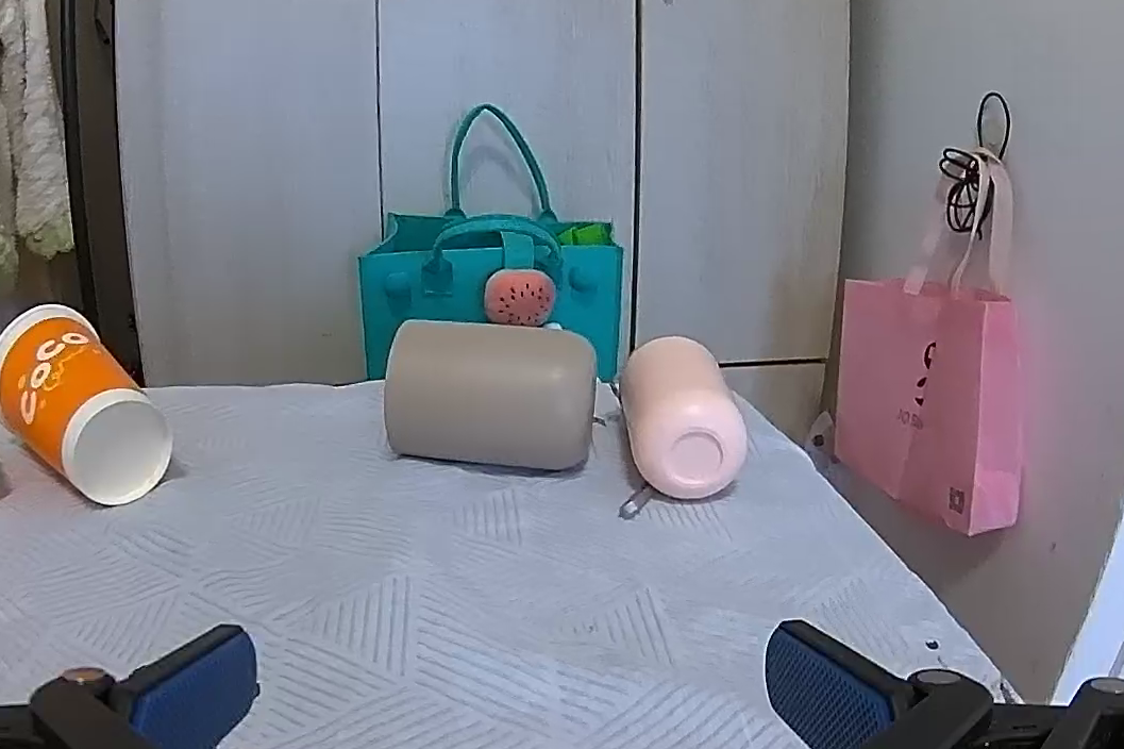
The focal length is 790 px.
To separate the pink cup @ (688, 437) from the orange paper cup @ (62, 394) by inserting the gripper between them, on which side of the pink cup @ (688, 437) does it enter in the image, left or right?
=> Left
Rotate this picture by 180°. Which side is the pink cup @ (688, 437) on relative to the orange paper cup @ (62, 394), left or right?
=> Left
